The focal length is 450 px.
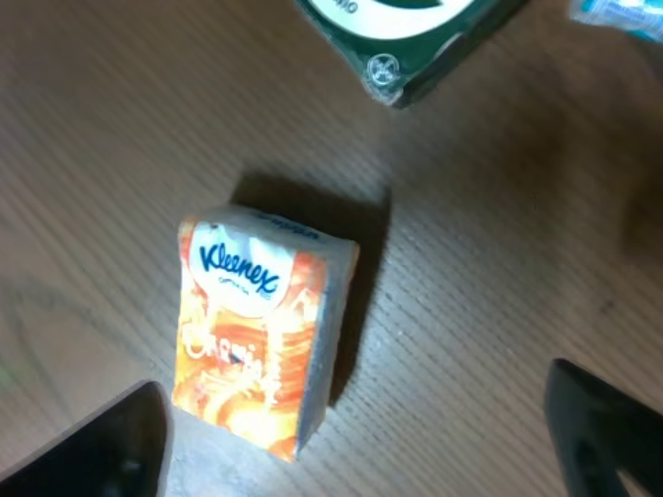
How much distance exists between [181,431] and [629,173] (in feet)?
0.65

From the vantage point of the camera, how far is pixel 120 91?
6.56 inches

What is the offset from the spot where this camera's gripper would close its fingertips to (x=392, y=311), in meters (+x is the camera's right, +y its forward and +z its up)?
(0.019, 0.058, 0.013)

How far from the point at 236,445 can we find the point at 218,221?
10.7 cm

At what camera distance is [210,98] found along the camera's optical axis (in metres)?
0.15

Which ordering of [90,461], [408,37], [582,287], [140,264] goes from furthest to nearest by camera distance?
[140,264], [582,287], [408,37], [90,461]

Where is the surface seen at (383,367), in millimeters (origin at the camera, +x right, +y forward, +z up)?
(19, 160, -43)

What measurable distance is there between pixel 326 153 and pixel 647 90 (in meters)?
0.09

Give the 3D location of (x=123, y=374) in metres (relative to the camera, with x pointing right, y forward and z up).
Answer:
(-0.094, 0.206, -0.058)

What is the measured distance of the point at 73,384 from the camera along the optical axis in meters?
0.22

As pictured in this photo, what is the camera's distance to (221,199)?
6.46 inches

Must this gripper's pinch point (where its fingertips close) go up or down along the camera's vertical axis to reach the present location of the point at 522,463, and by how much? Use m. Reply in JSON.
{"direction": "down", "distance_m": 0.039}

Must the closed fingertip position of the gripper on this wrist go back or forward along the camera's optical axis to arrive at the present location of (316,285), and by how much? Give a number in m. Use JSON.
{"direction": "forward", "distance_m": 0.033}

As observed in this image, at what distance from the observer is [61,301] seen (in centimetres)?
20.7

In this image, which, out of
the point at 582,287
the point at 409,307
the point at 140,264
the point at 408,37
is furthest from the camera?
the point at 140,264

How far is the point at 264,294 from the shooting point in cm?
13.2

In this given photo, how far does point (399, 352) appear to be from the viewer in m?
0.16

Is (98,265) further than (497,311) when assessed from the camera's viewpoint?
Yes

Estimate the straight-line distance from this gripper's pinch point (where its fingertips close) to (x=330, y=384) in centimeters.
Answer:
6.5

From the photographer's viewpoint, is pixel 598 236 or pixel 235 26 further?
pixel 235 26

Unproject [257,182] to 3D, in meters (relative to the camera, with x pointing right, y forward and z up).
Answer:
(-0.026, 0.157, 0.023)

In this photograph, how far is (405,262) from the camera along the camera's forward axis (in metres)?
0.15

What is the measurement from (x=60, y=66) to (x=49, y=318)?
0.11 meters

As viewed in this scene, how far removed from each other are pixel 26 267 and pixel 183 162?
0.10 m

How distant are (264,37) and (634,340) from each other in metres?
0.15

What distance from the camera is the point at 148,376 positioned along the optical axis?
0.659 feet

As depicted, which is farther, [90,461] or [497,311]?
[497,311]
